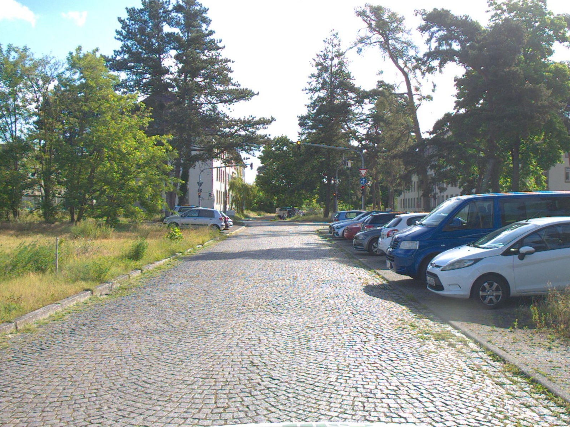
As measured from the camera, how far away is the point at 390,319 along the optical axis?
8466 millimetres

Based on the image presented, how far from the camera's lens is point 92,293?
10700 mm

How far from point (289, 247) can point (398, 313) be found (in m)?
14.4

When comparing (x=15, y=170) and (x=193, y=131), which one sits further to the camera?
(x=193, y=131)

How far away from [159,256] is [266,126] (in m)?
42.1

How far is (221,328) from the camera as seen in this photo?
7.42 metres

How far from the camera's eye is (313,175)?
7622cm

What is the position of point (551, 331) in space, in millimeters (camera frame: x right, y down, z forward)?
(3565, 1510, 7631)

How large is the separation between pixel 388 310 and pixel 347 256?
425 inches

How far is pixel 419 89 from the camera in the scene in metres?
51.8

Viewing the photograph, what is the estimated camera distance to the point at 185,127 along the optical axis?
52.1 metres

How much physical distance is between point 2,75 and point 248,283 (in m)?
26.1

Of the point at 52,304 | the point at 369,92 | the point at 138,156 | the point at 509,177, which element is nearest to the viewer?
the point at 52,304

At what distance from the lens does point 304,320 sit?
8252 millimetres

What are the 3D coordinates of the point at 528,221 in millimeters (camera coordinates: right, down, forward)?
(4389, 136, 10288)

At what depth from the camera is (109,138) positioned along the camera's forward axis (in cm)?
3209

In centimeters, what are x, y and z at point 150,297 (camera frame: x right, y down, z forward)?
(-236, 141, 1017)

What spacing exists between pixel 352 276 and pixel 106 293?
5.63 meters

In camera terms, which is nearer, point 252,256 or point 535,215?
point 535,215

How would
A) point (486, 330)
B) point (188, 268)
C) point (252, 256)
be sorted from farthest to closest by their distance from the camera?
point (252, 256) → point (188, 268) → point (486, 330)

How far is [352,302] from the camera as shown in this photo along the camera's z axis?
9.66 meters

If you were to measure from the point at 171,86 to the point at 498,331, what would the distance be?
4677cm

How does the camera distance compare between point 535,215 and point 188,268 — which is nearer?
point 535,215
